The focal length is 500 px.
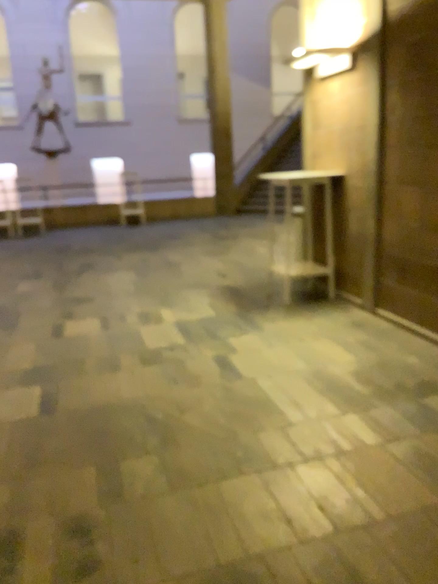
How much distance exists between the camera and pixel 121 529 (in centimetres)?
190

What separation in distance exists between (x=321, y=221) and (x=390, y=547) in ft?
11.0

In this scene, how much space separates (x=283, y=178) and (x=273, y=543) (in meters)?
3.30

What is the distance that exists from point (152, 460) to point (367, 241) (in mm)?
2651

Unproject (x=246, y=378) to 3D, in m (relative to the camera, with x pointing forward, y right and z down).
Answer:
(3.13, 0.18, 0.59)

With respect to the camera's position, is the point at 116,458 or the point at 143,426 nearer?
the point at 116,458

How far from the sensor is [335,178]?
4.55 m

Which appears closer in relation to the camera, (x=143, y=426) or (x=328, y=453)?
(x=328, y=453)

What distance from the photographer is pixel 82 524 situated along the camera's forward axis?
1.93 meters

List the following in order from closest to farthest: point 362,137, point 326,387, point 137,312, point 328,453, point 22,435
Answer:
point 328,453 → point 22,435 → point 326,387 → point 362,137 → point 137,312

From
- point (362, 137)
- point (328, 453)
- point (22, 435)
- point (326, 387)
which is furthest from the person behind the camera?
point (362, 137)

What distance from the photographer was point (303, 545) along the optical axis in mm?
1765

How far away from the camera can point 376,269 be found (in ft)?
13.5

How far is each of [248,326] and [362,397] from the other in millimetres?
1444

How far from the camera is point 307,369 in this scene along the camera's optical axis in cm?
321

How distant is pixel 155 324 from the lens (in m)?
4.28

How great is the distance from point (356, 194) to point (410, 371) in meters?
1.75

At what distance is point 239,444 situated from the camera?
2408 millimetres

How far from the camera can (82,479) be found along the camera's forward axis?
220 centimetres

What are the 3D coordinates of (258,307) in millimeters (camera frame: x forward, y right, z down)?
(4574, 367, 206)

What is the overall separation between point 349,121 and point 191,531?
348cm

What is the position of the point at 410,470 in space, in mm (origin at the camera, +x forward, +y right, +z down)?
(2162, 840, 804)
